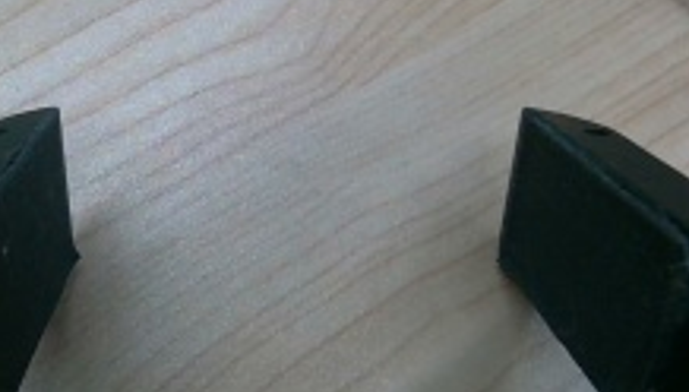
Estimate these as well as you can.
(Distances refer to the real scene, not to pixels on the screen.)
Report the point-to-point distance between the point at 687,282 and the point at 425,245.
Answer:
1.8 inches
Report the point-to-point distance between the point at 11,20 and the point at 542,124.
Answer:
3.5 inches
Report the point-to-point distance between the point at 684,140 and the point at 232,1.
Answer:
3.2 inches
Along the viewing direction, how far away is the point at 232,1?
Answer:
4.8 inches
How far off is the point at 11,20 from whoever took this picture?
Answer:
4.5 inches
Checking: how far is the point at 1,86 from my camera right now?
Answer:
4.3 inches
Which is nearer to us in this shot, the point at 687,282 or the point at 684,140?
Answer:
the point at 687,282
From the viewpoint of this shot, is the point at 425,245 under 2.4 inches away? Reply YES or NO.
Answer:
NO
